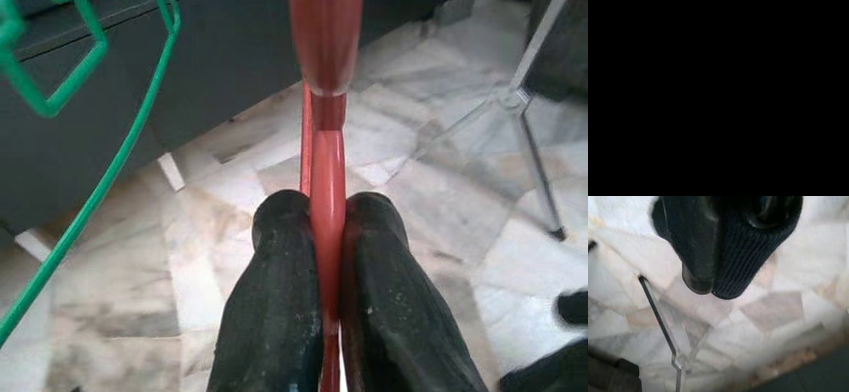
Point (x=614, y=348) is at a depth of 1.01 m.
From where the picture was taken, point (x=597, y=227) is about 0.67 m away.
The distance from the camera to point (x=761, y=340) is 1.14 m.
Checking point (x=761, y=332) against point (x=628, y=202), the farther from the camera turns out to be point (x=761, y=332).
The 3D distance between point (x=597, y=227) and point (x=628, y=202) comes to 0.14 m.
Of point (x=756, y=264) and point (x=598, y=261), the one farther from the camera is point (x=598, y=261).
